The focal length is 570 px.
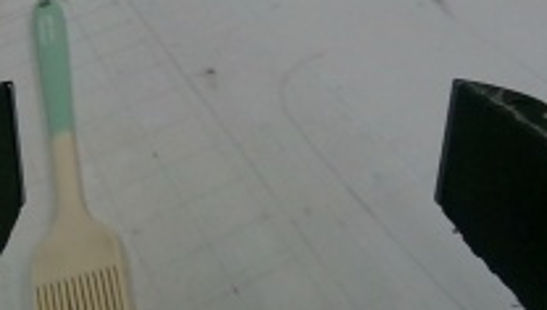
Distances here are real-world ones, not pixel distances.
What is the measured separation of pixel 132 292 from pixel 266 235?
5.0 cm

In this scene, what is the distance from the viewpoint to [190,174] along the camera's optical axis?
22.4cm

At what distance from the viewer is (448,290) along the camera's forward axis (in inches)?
7.72

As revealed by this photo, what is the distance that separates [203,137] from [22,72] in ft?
0.338

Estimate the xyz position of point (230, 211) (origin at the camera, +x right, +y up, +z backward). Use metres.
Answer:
(-0.017, -0.020, -0.214)

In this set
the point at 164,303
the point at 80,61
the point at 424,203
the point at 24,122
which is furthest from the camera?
the point at 80,61

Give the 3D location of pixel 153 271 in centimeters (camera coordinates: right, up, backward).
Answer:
(-4.2, -4.0, -19.8)

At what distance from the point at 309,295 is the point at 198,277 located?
36 millimetres

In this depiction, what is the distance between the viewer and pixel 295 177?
224 millimetres

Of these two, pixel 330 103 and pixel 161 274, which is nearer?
pixel 161 274

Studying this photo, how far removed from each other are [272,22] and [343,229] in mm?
120

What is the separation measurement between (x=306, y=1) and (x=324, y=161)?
0.104 meters

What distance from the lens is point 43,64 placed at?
265 millimetres

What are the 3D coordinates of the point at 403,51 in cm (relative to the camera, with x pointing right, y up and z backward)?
(5.7, 4.7, -26.8)

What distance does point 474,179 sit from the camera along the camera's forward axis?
0.327 feet

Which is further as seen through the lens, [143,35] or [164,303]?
[143,35]

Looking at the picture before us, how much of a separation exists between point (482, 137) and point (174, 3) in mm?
229

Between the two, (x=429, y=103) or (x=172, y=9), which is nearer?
(x=429, y=103)

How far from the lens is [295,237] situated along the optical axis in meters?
0.207

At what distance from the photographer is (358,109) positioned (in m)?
0.246

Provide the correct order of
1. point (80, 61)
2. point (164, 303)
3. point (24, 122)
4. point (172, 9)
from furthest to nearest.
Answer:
point (172, 9) > point (80, 61) > point (24, 122) > point (164, 303)

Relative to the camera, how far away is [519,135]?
89mm

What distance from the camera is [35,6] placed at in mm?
296
